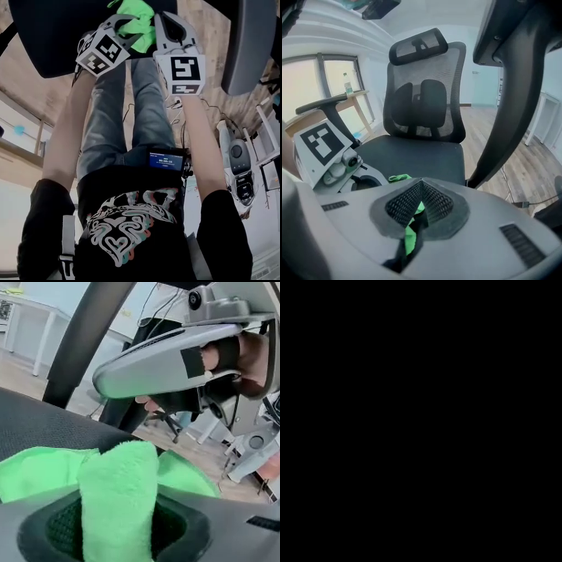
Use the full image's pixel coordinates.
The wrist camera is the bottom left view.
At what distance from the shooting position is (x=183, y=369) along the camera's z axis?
8.7 cm

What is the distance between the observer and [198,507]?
6.8 centimetres

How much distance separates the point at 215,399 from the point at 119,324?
80.59 inches

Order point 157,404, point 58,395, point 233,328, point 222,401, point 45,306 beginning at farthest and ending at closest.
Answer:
point 45,306 > point 58,395 > point 157,404 > point 222,401 > point 233,328

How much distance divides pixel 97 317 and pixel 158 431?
1.604 metres

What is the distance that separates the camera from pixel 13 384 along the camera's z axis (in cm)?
90.3

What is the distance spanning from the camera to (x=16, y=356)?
1.350 meters

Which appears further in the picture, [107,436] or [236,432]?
[107,436]

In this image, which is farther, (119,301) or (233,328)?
(119,301)

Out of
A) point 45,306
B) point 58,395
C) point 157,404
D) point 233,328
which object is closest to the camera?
point 233,328

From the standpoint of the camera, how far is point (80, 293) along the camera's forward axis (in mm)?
1326

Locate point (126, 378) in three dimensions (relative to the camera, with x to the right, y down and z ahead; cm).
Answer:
(-0.9, -2.8, 8.8)

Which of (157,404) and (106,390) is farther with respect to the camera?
(157,404)

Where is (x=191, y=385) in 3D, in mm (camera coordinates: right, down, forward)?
(37, -25, 94)

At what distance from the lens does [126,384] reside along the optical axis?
0.294 feet

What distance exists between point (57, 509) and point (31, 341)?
2.356m

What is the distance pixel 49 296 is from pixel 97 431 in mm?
2363

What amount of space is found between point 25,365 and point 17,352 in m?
0.542

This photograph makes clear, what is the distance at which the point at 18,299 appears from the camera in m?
0.755

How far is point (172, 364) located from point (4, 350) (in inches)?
98.30

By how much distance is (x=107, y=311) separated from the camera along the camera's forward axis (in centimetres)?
15.7

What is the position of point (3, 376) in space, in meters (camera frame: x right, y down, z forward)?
(-1.277, -0.432, 0.892)

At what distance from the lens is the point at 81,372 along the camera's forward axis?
19.2 cm
